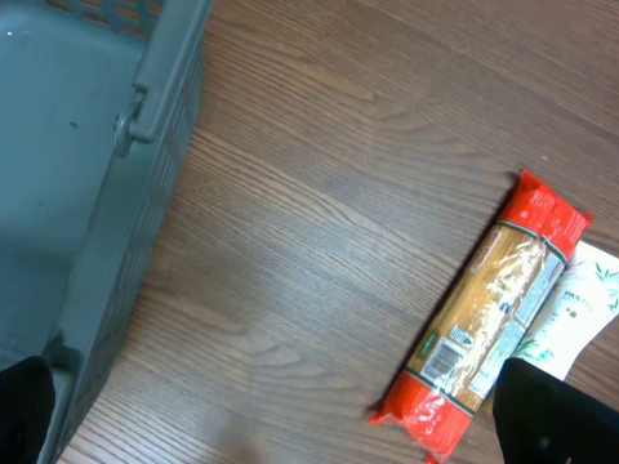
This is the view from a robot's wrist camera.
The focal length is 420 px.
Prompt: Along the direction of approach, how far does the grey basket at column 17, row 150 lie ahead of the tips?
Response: Something like 33.4 centimeters.

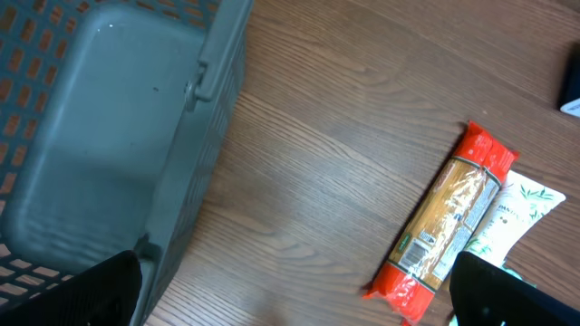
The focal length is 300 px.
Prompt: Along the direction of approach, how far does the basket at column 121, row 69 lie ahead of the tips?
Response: Something like 36.2 centimeters.

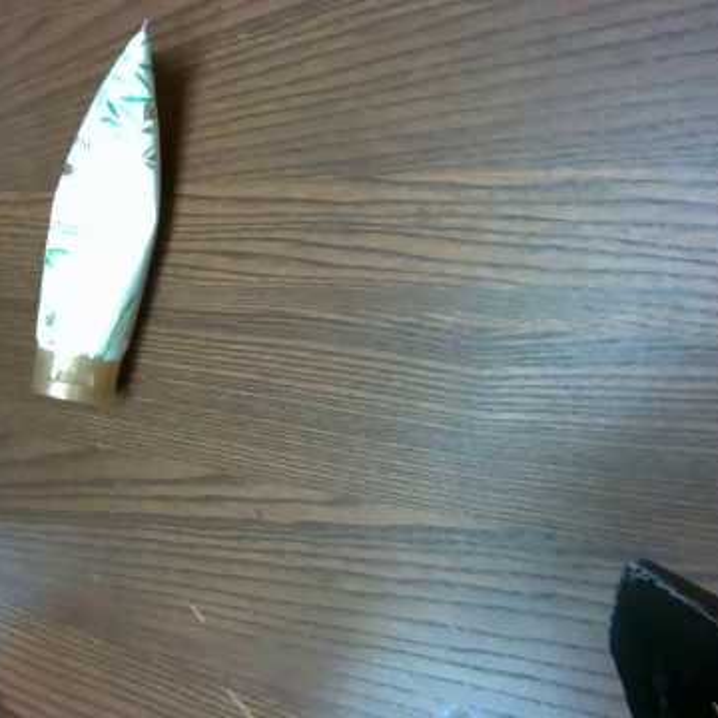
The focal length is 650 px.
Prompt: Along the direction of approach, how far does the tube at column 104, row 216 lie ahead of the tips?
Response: Something like 28.6 centimeters.

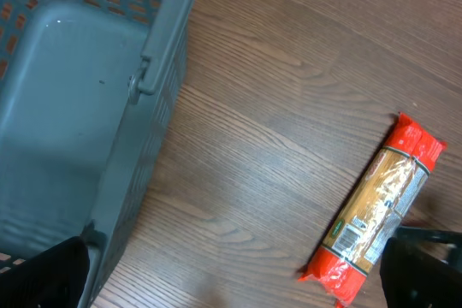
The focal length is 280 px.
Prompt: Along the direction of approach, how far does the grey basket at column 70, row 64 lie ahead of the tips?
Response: Something like 35.9 centimeters.

